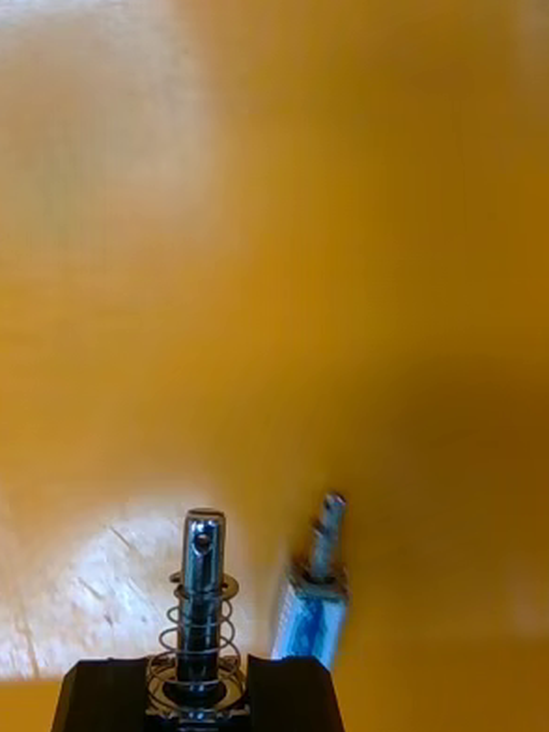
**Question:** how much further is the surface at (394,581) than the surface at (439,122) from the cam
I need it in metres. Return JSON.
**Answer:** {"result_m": 0.043}

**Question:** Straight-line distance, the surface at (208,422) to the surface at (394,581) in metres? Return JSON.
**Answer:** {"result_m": 0.068}

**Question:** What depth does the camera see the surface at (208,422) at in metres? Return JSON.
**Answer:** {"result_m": 0.183}

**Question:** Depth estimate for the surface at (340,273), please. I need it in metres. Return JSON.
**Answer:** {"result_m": 0.172}

